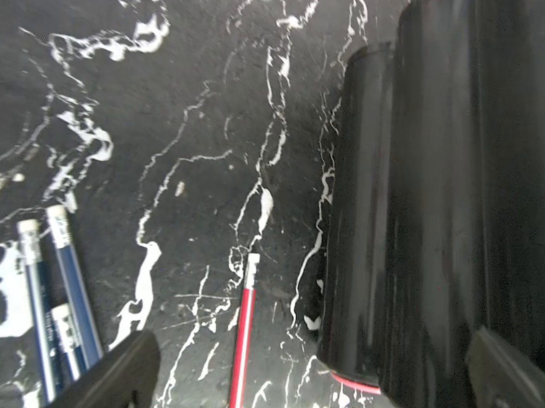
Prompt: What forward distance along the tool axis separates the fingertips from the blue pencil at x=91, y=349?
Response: approximately 3.9 cm

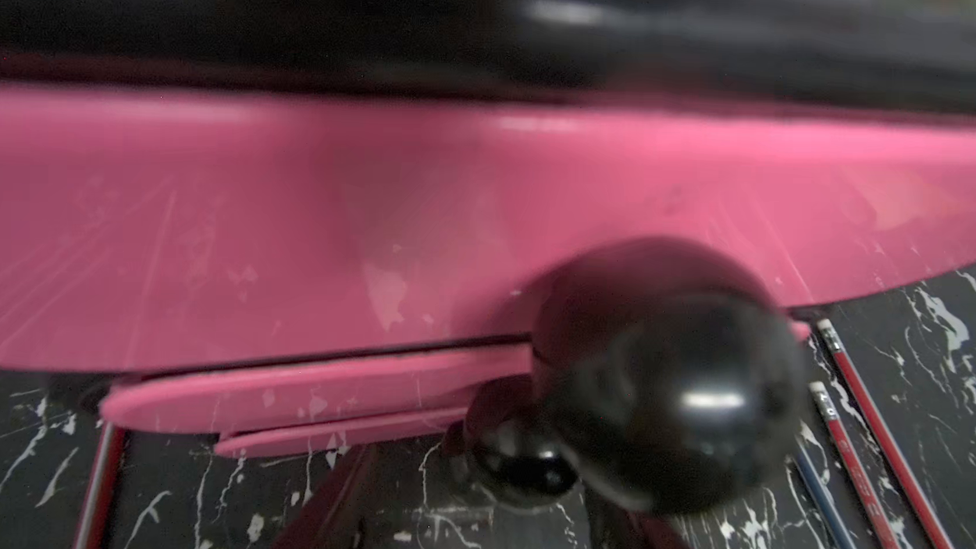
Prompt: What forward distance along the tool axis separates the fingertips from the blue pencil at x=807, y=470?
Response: approximately 6.8 cm

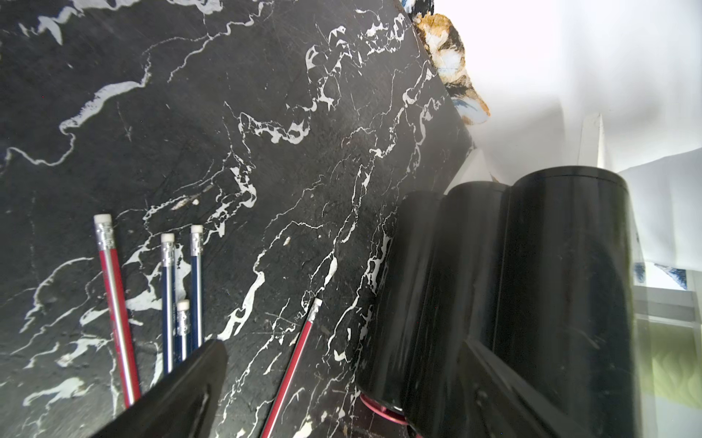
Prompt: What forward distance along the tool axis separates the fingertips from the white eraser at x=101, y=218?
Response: approximately 6.1 cm

